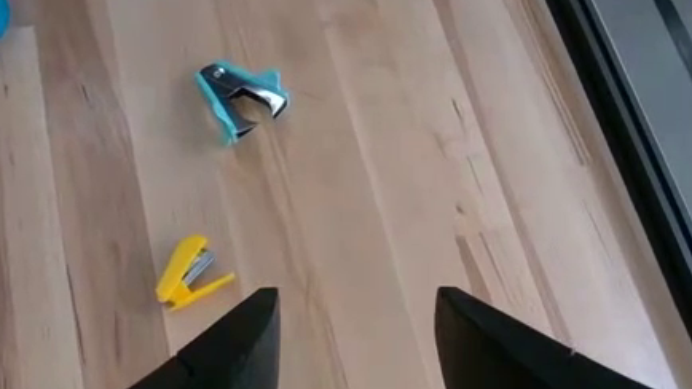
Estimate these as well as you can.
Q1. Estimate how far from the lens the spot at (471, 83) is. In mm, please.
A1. 371 mm

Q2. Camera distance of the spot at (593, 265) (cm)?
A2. 34.5 cm

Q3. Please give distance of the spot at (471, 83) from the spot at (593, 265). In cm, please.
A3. 14.7 cm

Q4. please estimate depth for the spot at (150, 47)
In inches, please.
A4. 12.6 in

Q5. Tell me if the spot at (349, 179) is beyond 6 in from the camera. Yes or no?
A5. Yes

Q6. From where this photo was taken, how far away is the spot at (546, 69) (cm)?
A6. 39.4 cm

